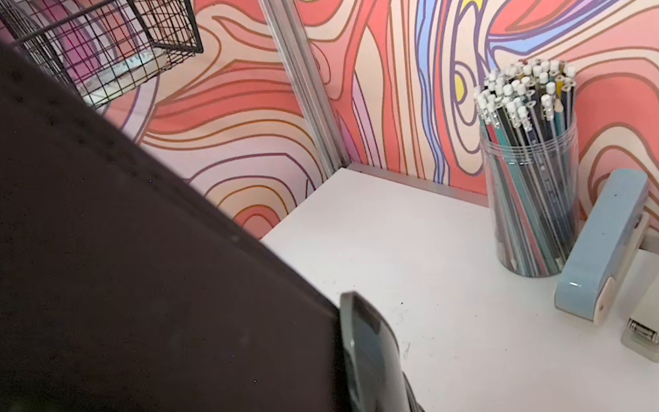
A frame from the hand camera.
Operator: how far away is the surface at column 475, row 238 from the camera in this shot
In meters, please.
Robot: 0.510
Operator: At what distance from the camera does the surface at column 356, row 102 appear in meters?
Robot: 0.695
Operator: Next: the surface at column 577, row 197 or the surface at column 250, row 83, which is closer to the camera?
Robot: surface at column 577, row 197
Operator: Estimate the distance from the camera to the surface at column 588, row 254. In meters, please.
Robot: 0.372
Operator: Which lies at the greater depth: the surface at column 519, row 116 or the surface at column 262, row 195?
Robot: surface at column 262, row 195
Operator: I'm wondering how far the surface at column 577, row 197 is from the surface at column 262, row 195. In meters, please.
Robot: 0.466
Operator: For the log: distance between the surface at column 356, row 102 and the surface at column 250, row 83 in meters?
Robot: 0.159
Operator: I'd like to know the distance between the surface at column 519, row 116 and the surface at column 475, row 238. In meters, please.
Robot: 0.194
